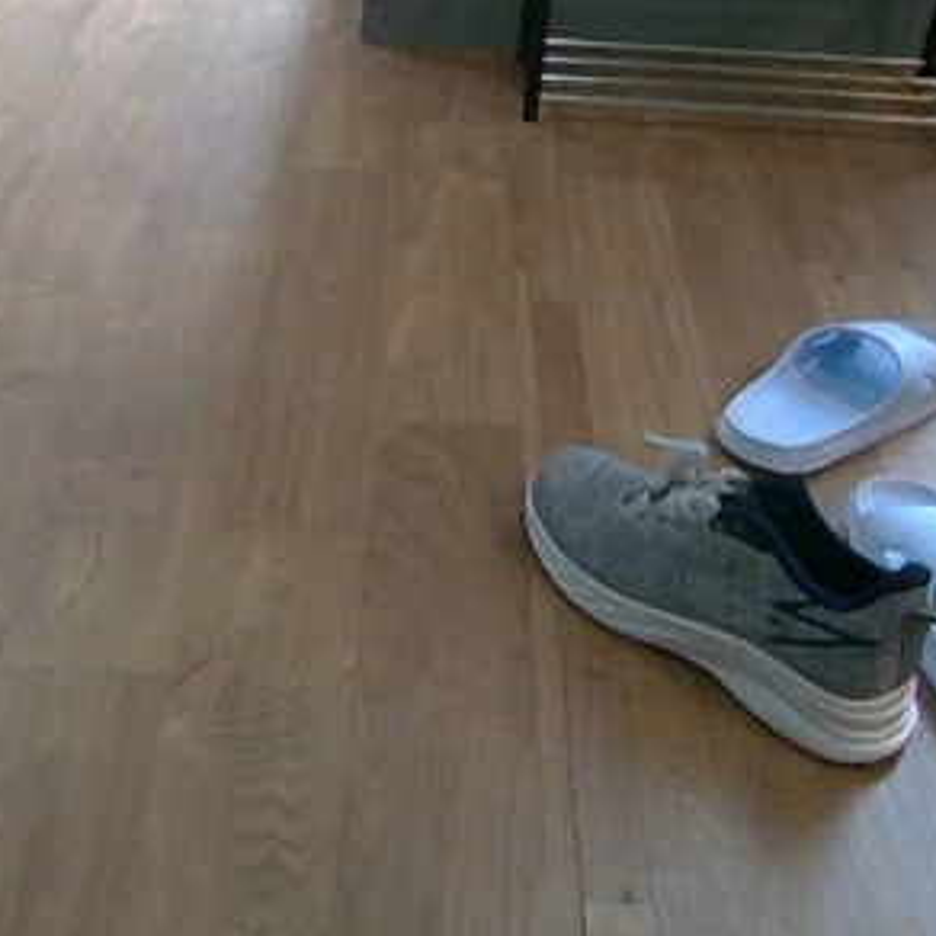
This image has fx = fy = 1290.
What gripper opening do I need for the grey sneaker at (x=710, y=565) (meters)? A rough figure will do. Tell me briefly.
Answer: Best guess: 0.12 m.
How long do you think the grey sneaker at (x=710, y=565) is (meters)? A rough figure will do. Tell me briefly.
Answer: It's about 0.25 m long.
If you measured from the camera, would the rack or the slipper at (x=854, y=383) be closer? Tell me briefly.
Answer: The slipper.
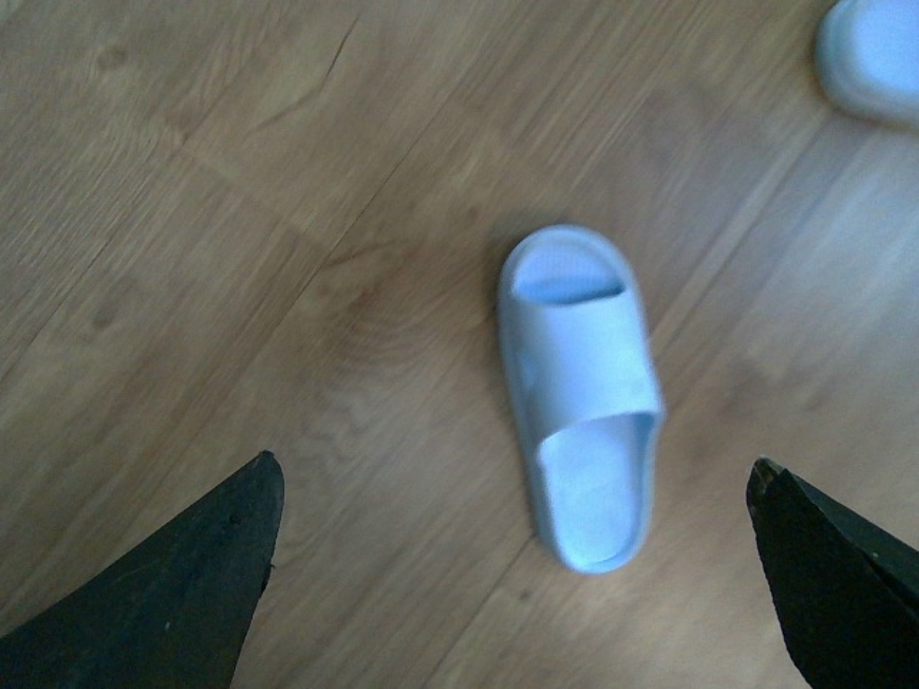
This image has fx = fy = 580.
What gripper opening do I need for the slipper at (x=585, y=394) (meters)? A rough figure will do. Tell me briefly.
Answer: Best guess: 0.09 m.
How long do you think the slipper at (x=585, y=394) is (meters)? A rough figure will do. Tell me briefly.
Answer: It's about 0.23 m long.
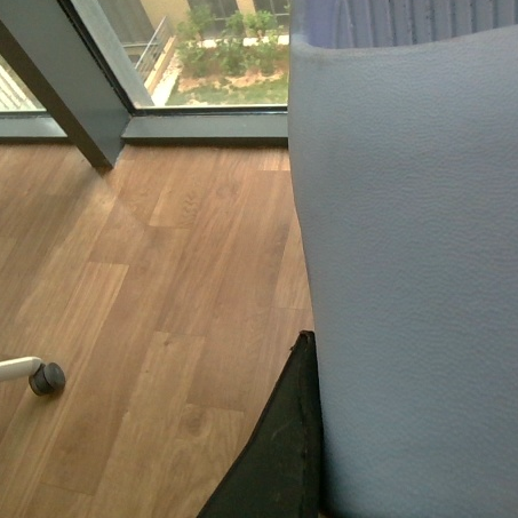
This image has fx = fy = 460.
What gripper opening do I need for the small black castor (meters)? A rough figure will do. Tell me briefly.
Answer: Best guess: 0.06 m.
